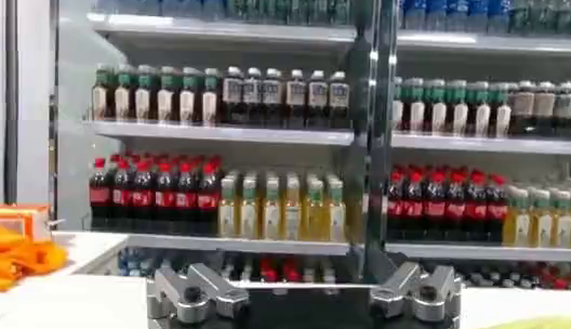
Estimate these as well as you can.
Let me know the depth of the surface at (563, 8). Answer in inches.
It's roughly 51.3 inches from the lens.
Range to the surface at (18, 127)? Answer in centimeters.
The depth is 172.3 centimeters.
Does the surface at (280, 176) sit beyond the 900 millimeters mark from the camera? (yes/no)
Yes
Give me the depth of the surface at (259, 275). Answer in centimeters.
I'd say 122.7 centimeters.
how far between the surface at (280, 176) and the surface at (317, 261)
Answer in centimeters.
My estimate is 34.4 centimeters.
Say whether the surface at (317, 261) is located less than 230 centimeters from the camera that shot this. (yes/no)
Yes
